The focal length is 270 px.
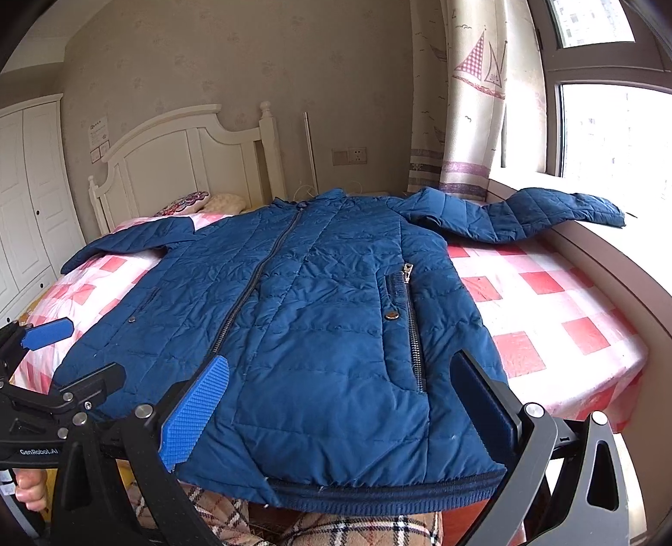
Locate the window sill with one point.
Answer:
(619, 254)

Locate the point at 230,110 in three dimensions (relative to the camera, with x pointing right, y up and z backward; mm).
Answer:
(-561, 869, -1156)

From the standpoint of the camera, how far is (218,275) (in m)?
0.359

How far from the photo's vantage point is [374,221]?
446 millimetres

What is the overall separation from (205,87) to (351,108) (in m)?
0.826

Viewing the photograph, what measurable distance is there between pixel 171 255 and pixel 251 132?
99.1 cm

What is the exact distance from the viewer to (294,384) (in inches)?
6.91

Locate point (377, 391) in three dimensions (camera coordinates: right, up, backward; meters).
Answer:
(0.028, -0.081, -0.168)

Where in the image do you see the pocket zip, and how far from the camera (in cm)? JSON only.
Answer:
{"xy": [414, 336], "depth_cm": 22.1}

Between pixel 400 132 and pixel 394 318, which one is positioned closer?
pixel 394 318

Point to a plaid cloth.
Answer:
(360,535)

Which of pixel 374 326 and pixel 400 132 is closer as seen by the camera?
pixel 374 326

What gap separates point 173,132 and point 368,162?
1.126 metres

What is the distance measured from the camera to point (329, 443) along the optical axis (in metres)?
0.140

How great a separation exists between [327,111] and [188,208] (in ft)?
2.684

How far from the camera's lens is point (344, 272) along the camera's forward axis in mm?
323

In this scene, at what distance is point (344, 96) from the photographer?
111.4 cm

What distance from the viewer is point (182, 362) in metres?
0.208

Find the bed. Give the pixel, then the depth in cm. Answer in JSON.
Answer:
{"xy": [554, 306], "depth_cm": 24.4}

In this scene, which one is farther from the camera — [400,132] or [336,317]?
[400,132]

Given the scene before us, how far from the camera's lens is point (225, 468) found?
0.134m
